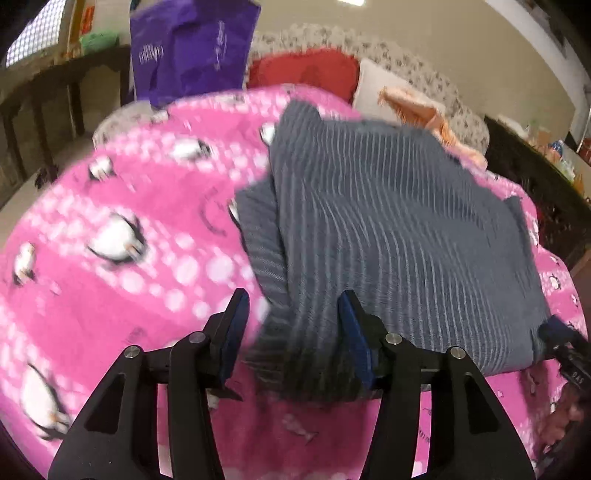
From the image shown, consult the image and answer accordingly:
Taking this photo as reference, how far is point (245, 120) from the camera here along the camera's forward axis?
0.267 meters

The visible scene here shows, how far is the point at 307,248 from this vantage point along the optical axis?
136 millimetres

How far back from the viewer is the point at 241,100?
284 millimetres

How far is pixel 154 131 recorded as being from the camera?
0.233 meters

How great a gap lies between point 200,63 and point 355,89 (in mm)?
554

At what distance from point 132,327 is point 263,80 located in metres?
0.817

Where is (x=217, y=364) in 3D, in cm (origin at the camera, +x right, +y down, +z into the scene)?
(-2.5, 4.1, 6.5)

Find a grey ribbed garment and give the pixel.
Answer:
(399, 229)

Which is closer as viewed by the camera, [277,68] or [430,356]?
[430,356]

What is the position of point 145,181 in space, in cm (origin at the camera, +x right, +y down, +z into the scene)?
(-14.0, -5.8, 17.9)

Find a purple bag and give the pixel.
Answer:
(192, 48)

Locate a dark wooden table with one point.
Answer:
(61, 72)

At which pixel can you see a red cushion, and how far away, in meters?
[307,70], 0.628 meters

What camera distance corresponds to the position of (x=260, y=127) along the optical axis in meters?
0.265

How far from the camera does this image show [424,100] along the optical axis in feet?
2.105

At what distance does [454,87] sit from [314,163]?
1071 mm

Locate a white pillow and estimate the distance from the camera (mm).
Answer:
[377, 89], 627 mm

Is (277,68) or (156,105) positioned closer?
(156,105)

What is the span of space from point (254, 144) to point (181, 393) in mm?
255

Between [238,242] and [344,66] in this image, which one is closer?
[238,242]

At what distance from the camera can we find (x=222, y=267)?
14.9cm

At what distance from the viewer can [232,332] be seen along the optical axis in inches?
3.31

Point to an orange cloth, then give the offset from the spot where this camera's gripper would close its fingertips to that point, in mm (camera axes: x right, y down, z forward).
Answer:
(425, 111), offset (433, -460, 429)
